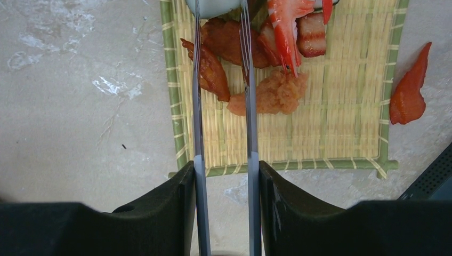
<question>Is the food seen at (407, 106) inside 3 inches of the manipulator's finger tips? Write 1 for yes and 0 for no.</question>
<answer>0</answer>
